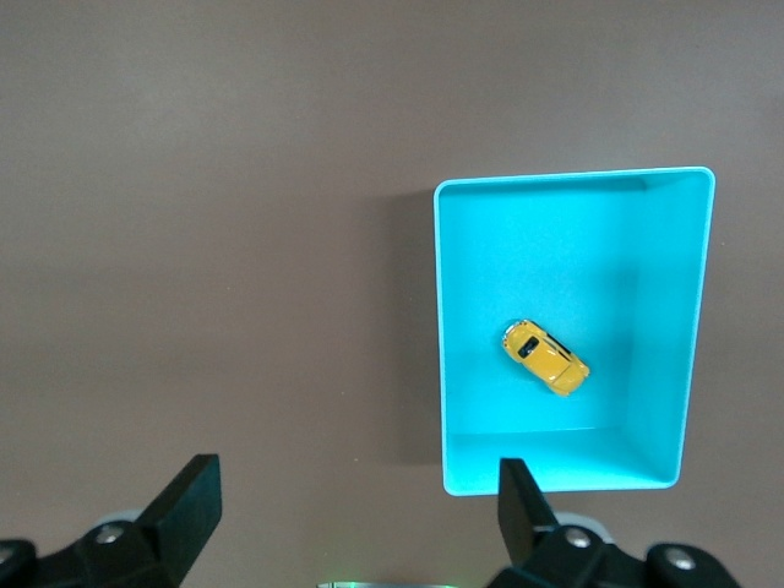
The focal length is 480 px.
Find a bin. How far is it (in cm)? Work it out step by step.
Pixel: (515, 271)
Edge pixels: (439, 336), (697, 327)
Size in pixels = √((697 − 439)² + (336 − 327)²) = 258 px
Real size ≈ 25.6 cm
Depth = focal length × real size / size in pixels = 480 × 25.6 / 258 = 47.6 cm
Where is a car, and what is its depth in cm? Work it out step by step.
Pixel: (545, 358)
Edge pixels: (508, 328), (578, 385)
Size in pixels = √((578 − 508)² + (385 − 328)²) = 90 px
Real size ≈ 10.1 cm
Depth = focal length × real size / size in pixels = 480 × 10.1 / 90 = 53.9 cm
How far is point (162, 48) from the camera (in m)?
0.478
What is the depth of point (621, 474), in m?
0.485
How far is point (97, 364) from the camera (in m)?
0.571
